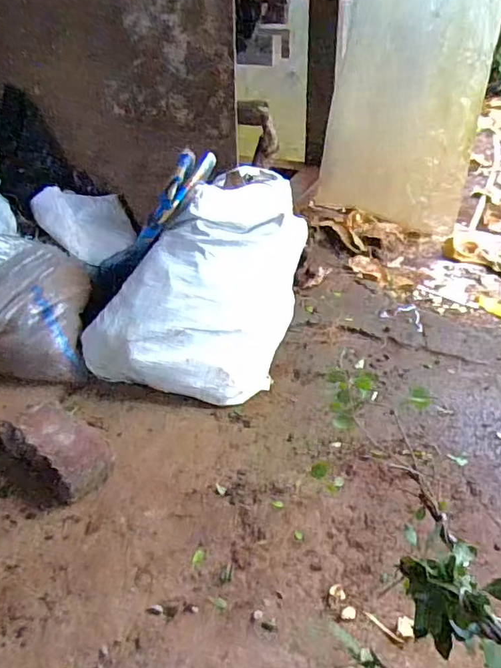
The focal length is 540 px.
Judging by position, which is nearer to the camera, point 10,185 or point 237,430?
point 237,430

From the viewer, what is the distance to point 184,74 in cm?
123.9

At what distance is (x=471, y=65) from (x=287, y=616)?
4.482ft

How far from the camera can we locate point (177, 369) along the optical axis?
1.041m

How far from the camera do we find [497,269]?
1.633 metres

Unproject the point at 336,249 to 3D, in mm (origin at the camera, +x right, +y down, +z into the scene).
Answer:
(273, -267, 1706)

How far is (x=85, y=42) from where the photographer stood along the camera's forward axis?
51.90 inches

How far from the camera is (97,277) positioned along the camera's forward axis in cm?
132.6

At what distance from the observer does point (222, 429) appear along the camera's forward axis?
1.014 m

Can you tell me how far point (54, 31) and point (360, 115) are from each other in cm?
84.4

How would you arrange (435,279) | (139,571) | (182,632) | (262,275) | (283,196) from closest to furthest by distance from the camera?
1. (182,632)
2. (139,571)
3. (262,275)
4. (283,196)
5. (435,279)

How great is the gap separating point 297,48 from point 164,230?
3.448ft

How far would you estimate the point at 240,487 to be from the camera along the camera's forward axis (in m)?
0.892

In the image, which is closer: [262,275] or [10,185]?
[262,275]

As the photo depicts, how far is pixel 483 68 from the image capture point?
139.5 cm

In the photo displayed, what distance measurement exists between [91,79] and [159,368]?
83.0 cm

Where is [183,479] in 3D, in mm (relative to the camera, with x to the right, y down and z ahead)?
(-114, 246, 908)

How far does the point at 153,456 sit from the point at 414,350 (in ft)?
2.086

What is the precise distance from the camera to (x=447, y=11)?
130.9 centimetres

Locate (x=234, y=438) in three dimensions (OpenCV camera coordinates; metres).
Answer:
(-0.030, 0.192, 0.988)

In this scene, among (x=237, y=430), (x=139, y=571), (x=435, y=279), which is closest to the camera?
(x=139, y=571)

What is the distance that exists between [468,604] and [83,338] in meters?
0.967
